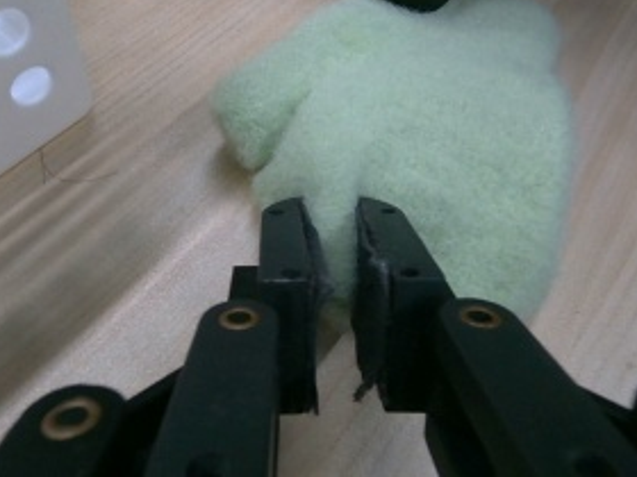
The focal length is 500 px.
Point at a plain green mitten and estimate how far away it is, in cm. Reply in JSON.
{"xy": [401, 107], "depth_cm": 11.6}
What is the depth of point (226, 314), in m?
0.067
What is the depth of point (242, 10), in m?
0.150
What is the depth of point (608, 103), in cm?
15.1
